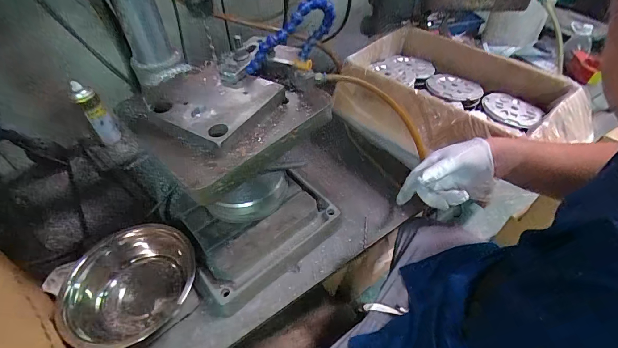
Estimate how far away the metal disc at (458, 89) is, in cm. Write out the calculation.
Edge pixels: (426, 80), (482, 96)
Physical span ≈ 14.8 cm
Span in the image = sqrt((482 - 426)^2 + (96 - 80)^2) = 58 px
Focal length ≈ 310 px
Depth = focal length * physical span / span in the image = 310 * 14.8 / 58 = 79.1 cm
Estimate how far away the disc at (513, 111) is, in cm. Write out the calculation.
Edge pixels: (482, 98), (538, 122)
Physical span ≈ 14.1 cm
Span in the image = sqrt((538 - 482)^2 + (122 - 98)^2) = 61 px
Depth = focal length * physical span / span in the image = 310 * 14.1 / 61 = 71.7 cm
